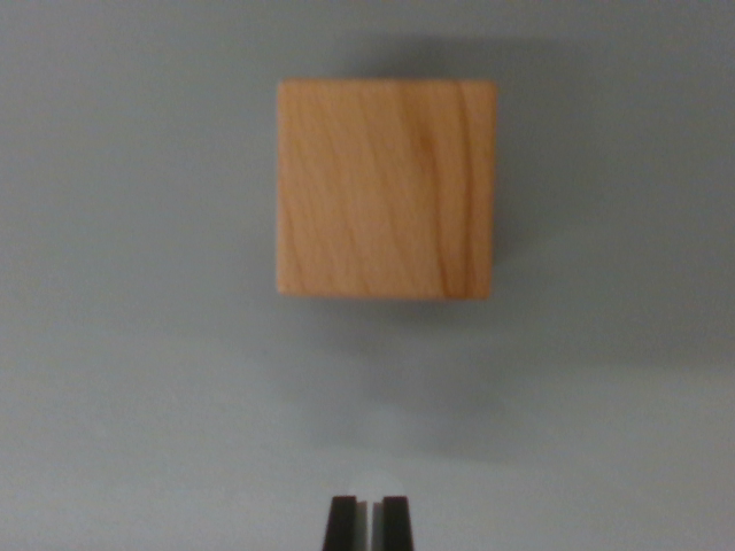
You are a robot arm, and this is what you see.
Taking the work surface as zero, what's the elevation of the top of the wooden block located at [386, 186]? The top of the wooden block located at [386, 186] is 4.4 cm above the work surface.
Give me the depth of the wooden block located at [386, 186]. The range from the camera to the wooden block located at [386, 186] is 14.0 cm.
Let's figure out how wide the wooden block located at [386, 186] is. The wooden block located at [386, 186] is roughly 4.3 cm across.
